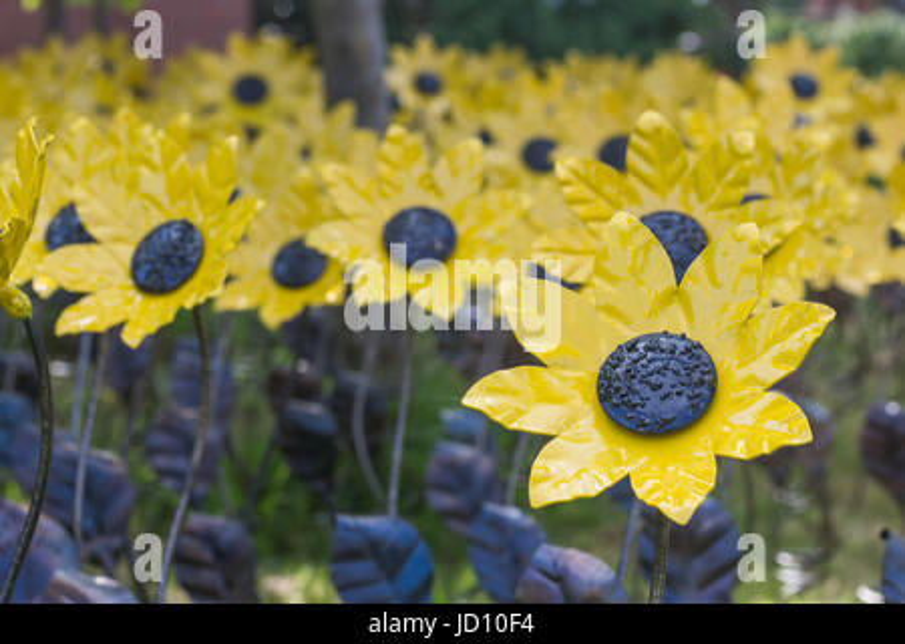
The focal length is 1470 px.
Determine whether the textured flower center at (656, 383) is wider than 10 cm. Yes or no?
=> no
What gripper opening do I need for the yellow petal at (533, 399)? Report lengths in centimeters. Reply in plain English.
=> The real-world width of the yellow petal at (533, 399) is close to 2.9 cm.
With the gripper opened to 30 cm, will the metal sunflower sculpture at (652, 375) fit between the fingers? Yes or no?
=> yes
Estimate the distance from the camera to the yellow petal at (533, 399). Report lengths in centimeters. Reply in plain English.
=> The yellow petal at (533, 399) is at a depth of 64.0 cm.
